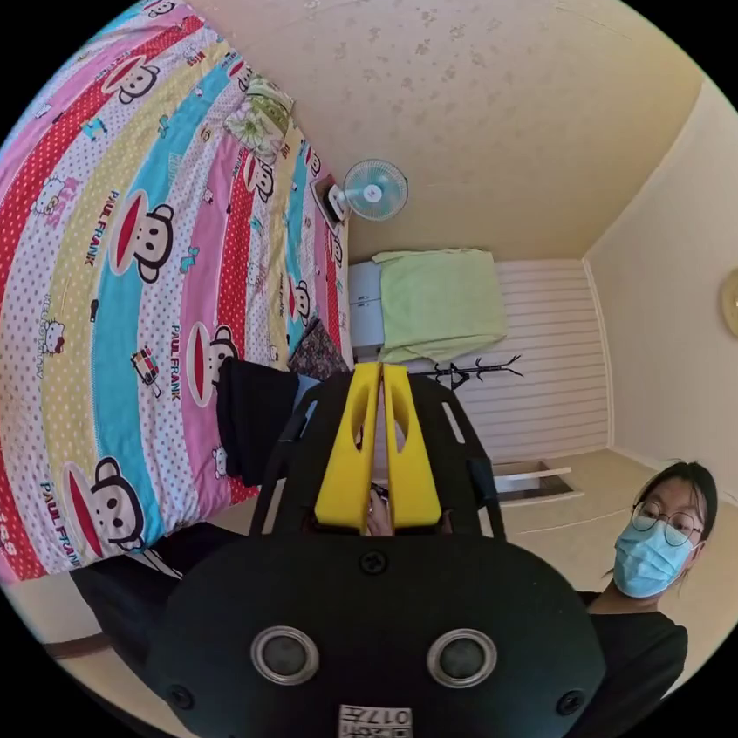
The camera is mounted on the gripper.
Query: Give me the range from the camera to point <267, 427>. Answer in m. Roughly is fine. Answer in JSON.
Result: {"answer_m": 0.62}
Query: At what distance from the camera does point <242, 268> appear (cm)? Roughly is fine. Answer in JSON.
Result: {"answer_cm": 62}
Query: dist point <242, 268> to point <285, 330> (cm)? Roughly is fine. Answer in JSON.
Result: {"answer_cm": 25}
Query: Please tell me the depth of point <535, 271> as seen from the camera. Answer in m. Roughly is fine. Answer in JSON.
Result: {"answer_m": 1.80}
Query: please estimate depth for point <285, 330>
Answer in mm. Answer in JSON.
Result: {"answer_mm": 803}
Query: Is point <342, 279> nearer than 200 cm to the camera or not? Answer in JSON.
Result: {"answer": true}
